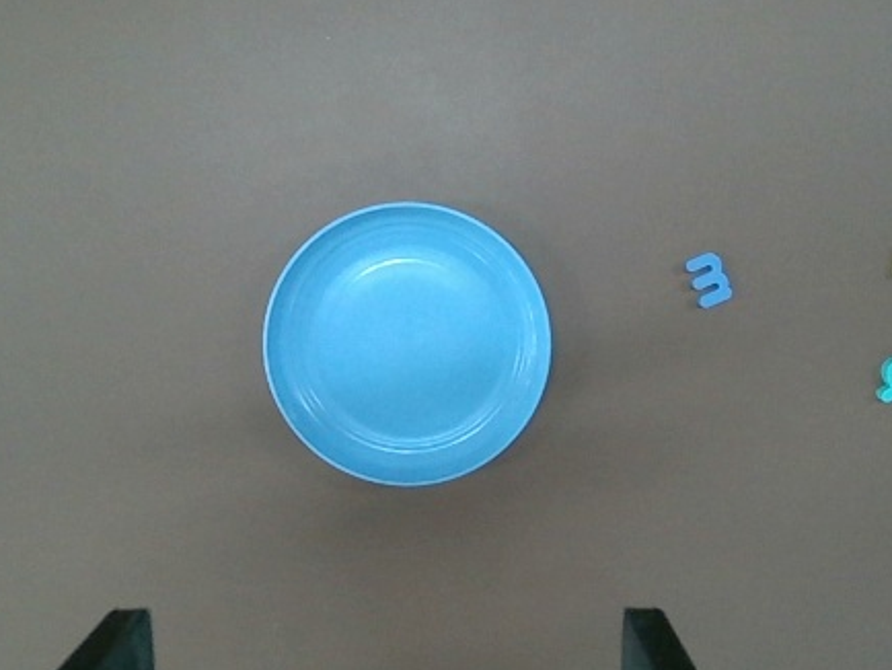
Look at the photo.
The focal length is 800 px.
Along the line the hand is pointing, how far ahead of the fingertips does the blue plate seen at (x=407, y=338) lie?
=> 0.404 metres
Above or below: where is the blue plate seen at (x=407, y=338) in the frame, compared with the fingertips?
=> above
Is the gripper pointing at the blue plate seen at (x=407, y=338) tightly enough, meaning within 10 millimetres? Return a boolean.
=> false
